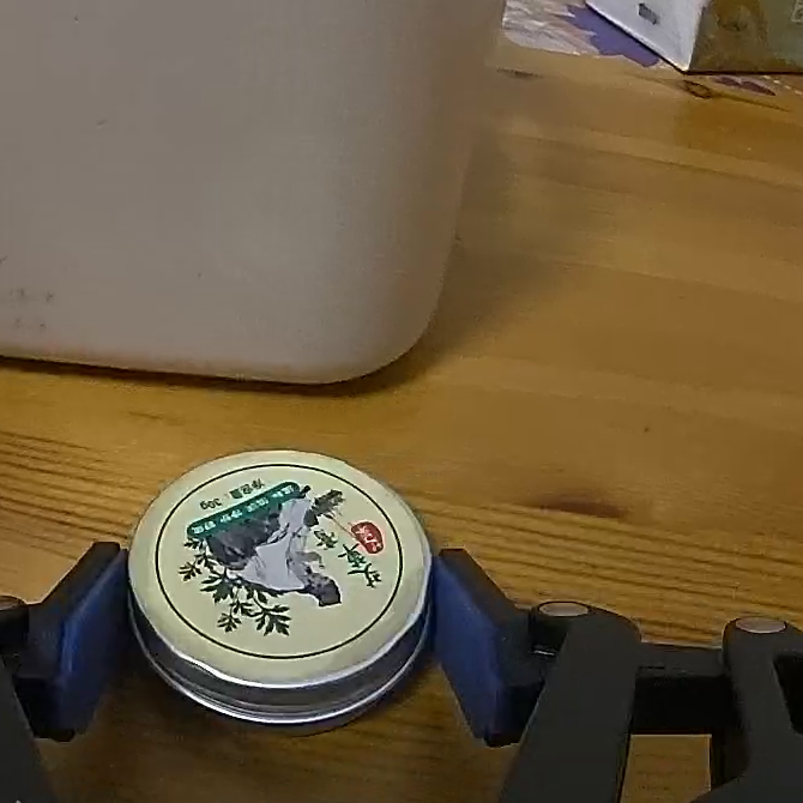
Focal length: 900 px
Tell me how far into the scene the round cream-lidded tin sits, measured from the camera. Around 0.133 meters.
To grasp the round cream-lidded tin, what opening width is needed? Around 0.045 meters.
